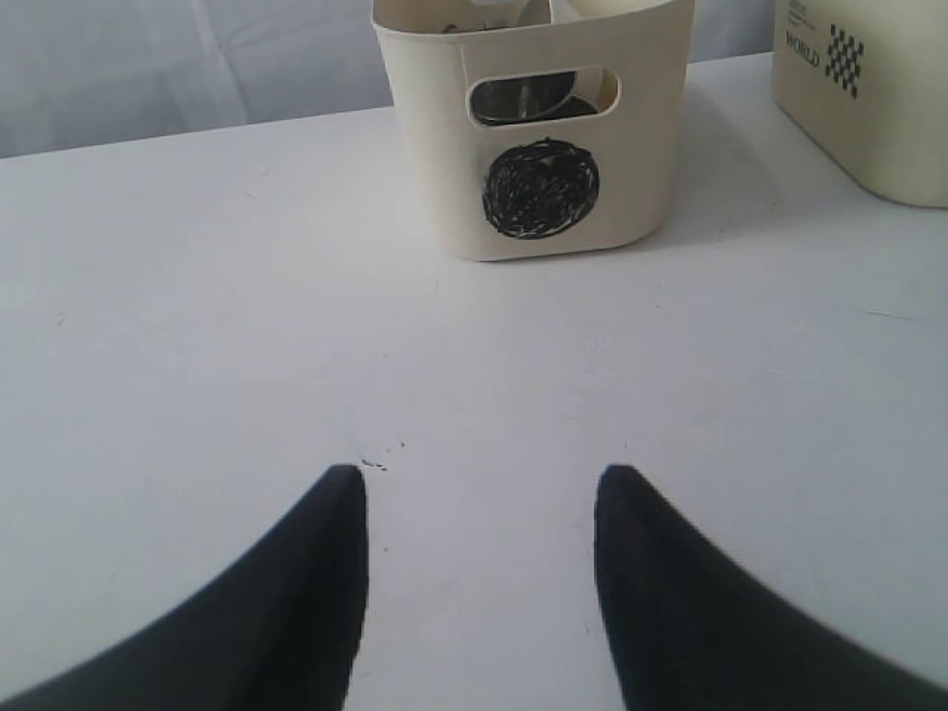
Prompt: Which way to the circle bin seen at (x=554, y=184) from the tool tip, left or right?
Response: The circle bin seen at (x=554, y=184)? right.

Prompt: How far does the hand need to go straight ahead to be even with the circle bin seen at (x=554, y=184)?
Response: About 30.7 cm along the axis.

